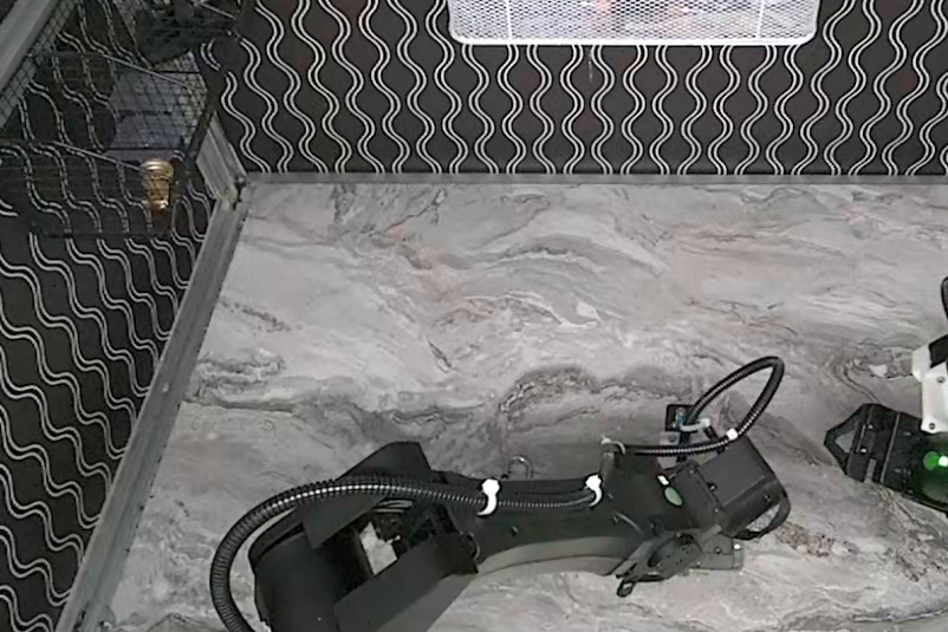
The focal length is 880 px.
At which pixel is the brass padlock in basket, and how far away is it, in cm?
(157, 174), 82.8 cm
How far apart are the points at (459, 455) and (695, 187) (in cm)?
49.5
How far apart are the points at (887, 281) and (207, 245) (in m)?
0.913
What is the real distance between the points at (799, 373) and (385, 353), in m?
0.490
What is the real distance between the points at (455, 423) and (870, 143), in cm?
67.9
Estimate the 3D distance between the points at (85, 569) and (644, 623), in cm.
59.9
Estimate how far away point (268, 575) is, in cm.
49.7
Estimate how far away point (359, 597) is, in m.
0.470
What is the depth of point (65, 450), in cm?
90.5
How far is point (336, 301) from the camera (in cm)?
109.8
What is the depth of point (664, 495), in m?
0.648
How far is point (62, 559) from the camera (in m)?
0.904
